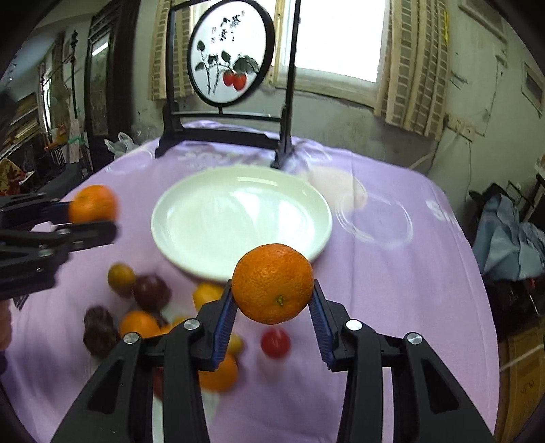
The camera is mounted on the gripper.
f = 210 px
Looking at this photo, what's the depth of the plate seen at (238, 204)? A rough figure will do.
34 cm
Figure out whether the spot at pixel (312, 349) or the spot at pixel (291, 224) is nearer the camera.
the spot at pixel (312, 349)
Work out how far the spot at pixel (186, 279) is from the camera's viewpoint. A rough figure will do.
23 cm
How much distance separates the camera from the spot at pixel (436, 279)? A rough figure will do.
24 cm
From this vantage point, how far off is the spot at pixel (145, 89)? A rough figure will do.
105 cm
Does the spot at pixel (277, 139) appear deeper in the image than the spot at pixel (228, 254)? (yes/no)
yes
Based on this photo, what's the distance between the plate seen at (238, 204) and the spot at pixel (436, 279)? A rough figure will do.
34 cm
Using depth, how far is the spot at pixel (228, 254) from the spot at pixel (186, 279)? A rough figure will do.
6 cm
